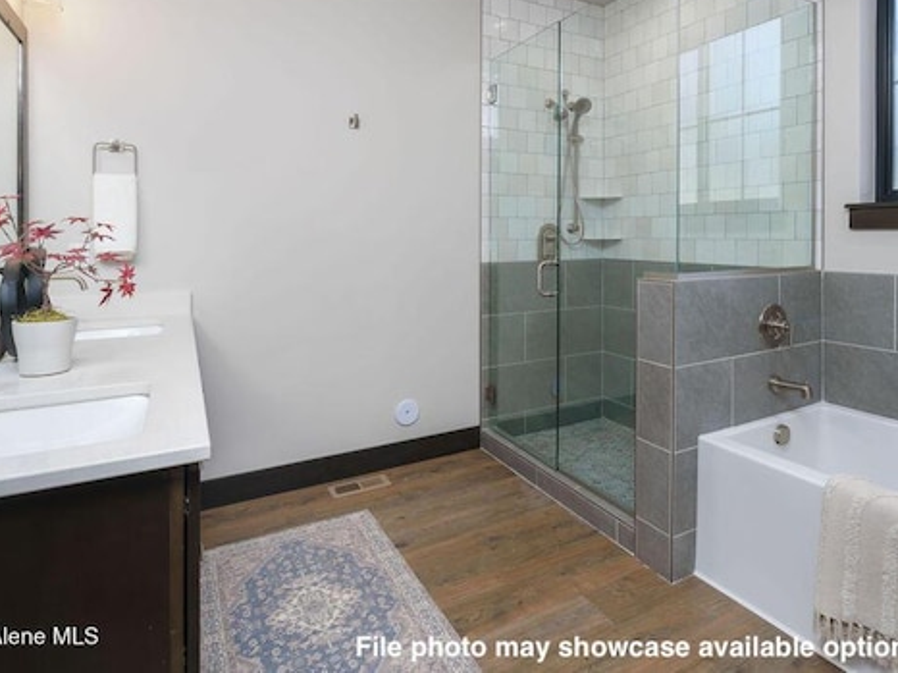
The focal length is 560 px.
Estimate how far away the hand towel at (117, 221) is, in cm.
221.3
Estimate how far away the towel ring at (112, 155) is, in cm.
225.8
